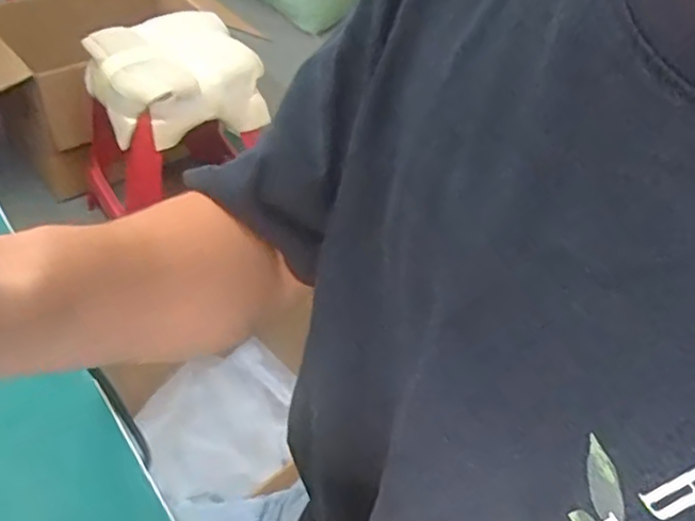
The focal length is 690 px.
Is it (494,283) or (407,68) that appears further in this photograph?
(407,68)

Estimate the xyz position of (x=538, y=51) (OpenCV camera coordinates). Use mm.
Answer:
(63, -70, 234)

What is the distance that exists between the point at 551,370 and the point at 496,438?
0.041 meters

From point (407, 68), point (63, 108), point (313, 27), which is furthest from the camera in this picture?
point (313, 27)

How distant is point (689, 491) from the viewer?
0.207 m

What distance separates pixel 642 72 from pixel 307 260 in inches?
7.97

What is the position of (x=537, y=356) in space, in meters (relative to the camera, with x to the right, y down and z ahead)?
(0.064, 0.033, 0.247)

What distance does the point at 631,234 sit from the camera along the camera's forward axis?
0.679ft

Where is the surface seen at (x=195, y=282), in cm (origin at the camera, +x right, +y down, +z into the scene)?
(-6.9, 1.0, 30.7)

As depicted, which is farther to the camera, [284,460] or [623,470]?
[284,460]

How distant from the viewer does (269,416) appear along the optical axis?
45.30 inches

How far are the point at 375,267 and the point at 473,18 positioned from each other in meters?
0.118

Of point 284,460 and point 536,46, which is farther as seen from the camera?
point 284,460

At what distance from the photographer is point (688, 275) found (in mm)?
196

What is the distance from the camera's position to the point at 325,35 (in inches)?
106.27

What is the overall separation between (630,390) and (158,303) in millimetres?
181

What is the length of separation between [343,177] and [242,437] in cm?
87.9

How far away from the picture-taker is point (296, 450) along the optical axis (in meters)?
0.449

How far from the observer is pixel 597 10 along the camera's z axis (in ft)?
0.702

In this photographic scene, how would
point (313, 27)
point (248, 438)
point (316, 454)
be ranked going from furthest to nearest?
point (313, 27) > point (248, 438) > point (316, 454)

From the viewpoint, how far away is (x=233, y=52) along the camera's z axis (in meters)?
1.352

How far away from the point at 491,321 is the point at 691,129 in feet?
0.324

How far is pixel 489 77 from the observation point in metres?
0.251
